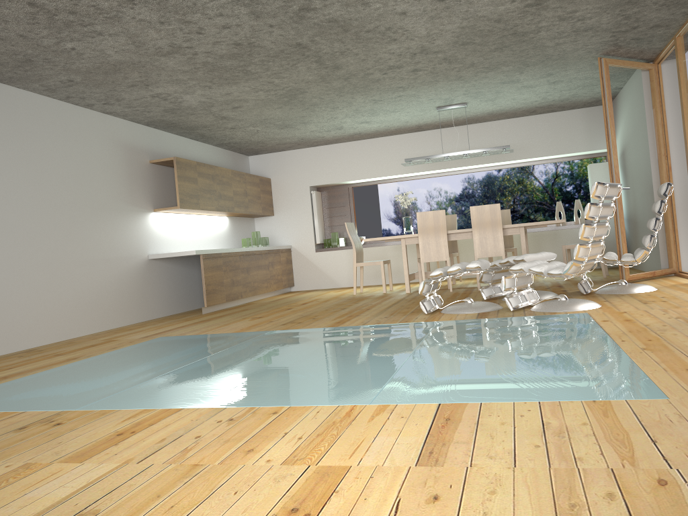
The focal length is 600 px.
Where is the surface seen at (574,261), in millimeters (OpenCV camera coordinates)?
(1766, 165, 4558)

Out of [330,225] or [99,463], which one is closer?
[99,463]

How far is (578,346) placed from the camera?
322cm

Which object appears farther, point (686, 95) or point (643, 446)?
point (686, 95)

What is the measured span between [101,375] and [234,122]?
4.81 metres

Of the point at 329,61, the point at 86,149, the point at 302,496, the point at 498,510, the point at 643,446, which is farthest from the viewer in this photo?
the point at 86,149

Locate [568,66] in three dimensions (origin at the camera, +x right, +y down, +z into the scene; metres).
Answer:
(2.52, -1.94, 6.68)

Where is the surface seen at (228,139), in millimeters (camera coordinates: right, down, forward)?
(-1730, -1512, 8943)

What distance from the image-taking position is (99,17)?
425 centimetres

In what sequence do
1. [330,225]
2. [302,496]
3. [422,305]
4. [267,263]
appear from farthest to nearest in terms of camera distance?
[330,225] → [267,263] → [422,305] → [302,496]

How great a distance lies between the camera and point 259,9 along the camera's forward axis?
14.3 ft

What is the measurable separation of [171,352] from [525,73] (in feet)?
16.2

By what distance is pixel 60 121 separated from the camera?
615 centimetres

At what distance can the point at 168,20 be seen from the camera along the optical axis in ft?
14.5

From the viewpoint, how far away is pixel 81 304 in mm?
6190

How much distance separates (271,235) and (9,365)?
20.3 feet

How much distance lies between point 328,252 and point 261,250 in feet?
4.72

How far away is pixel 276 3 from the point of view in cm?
428

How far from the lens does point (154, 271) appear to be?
749cm

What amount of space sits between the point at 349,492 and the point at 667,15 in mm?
5418

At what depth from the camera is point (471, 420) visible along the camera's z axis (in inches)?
82.5

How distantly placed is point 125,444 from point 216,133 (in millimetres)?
6725

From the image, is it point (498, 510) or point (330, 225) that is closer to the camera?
point (498, 510)
